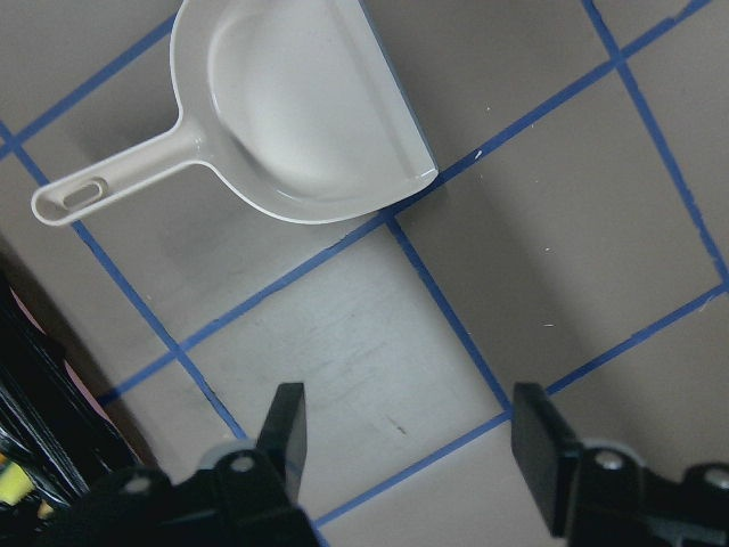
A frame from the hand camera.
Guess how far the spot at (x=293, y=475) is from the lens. 12.1 cm.
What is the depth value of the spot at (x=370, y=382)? 51.7 cm.
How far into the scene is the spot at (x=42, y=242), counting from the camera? 48.1 cm.
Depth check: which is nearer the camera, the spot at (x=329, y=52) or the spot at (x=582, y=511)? The spot at (x=582, y=511).
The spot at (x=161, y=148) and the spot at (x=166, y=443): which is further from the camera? The spot at (x=166, y=443).
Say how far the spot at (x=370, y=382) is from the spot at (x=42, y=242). 32.7 cm.
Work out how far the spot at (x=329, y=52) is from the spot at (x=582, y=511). 43.2 cm.
